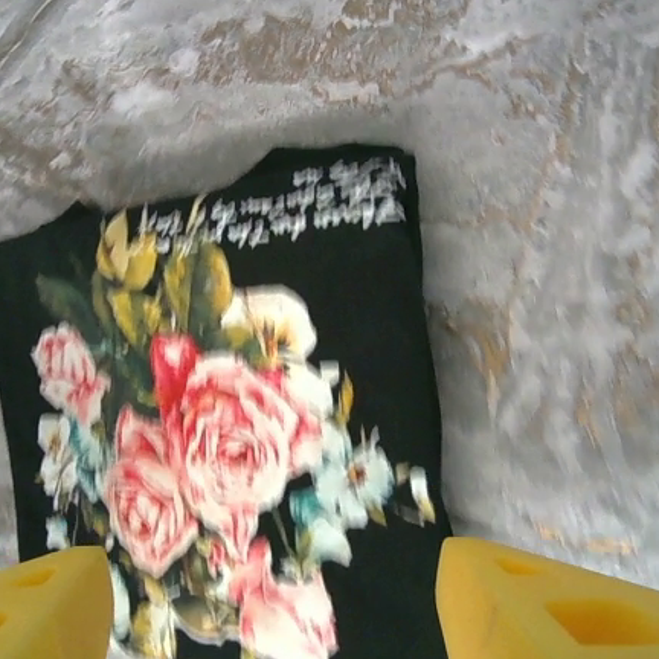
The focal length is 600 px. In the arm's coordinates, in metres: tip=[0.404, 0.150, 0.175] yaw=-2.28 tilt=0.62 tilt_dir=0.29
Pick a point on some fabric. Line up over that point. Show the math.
Fabric: pixel (212, 359)
Where the gripper would land: (485, 388)
Error right in the image ≈ -0.103 m
Error up in the image ≈ 0.010 m
Image right, in the arm's axes = (cos(yaw), sin(yaw)) = (cos(-2.28), sin(-2.28)) = (-0.651, -0.759)
Image up, in the arm's axes = (-sin(yaw), cos(yaw)) = (0.759, -0.651)
Move = error right * image right + error up * image up = -0.103 * (-0.651, -0.759) + 0.010 * (0.759, -0.651) = (0.075, 0.072) m
New position = tip + move = (0.404, 0.150) + (0.075, 0.072) = (0.479, 0.222) m
Distance to move = sqrt(0.075^2 + 0.072^2) = 0.104 m
Lined up already (within 0.02 m)? 0.104 >= 0.02, so no
